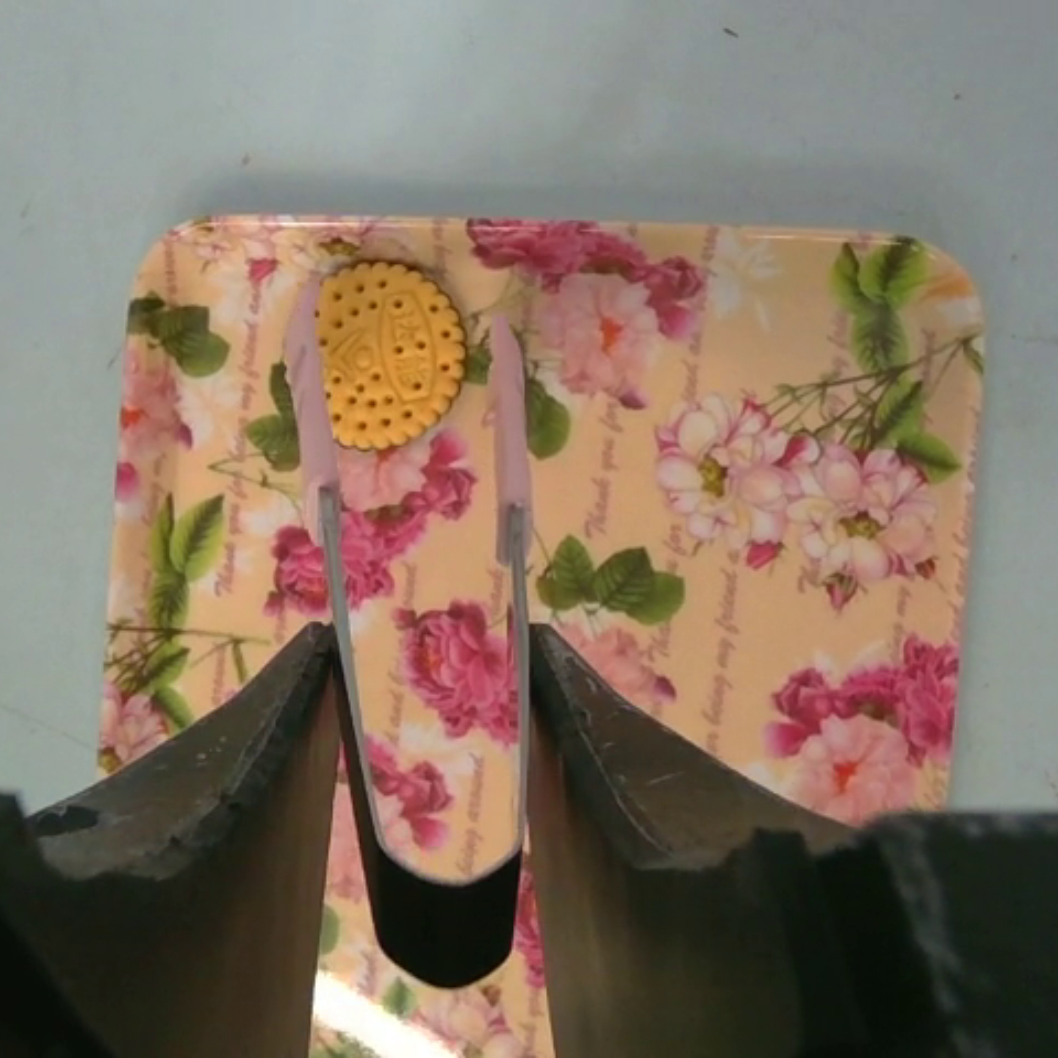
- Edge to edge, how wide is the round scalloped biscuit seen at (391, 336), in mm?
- 37 mm
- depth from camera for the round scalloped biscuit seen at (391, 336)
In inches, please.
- 9.9 in
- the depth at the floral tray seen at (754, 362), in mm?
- 240 mm
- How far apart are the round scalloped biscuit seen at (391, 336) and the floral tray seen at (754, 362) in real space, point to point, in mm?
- 94 mm
